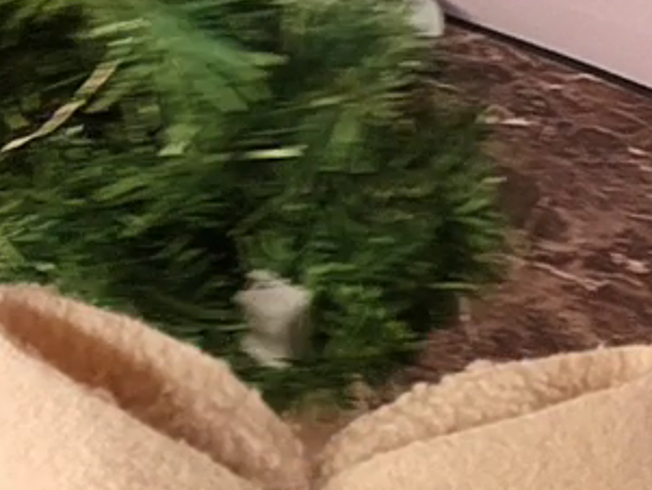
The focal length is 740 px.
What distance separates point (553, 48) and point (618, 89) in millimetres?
93

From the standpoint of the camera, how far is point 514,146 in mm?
545

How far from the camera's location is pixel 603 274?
18.28 inches

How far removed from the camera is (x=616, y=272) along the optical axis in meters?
0.463

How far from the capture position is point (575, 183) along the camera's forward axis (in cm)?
51.5

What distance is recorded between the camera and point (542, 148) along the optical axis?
54.0 centimetres

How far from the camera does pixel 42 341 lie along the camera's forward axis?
79 mm

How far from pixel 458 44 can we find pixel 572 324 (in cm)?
29.6

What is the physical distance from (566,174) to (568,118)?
0.063m

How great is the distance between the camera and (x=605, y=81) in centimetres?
58.2

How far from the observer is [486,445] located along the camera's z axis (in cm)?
7.6

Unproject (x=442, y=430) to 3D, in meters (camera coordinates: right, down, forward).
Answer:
(0.013, 0.020, 0.079)

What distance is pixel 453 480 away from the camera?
0.076 metres

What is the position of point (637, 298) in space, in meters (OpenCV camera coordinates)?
(0.201, 0.034, 0.449)

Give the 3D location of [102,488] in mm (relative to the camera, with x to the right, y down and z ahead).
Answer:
(-22, 24, 69)
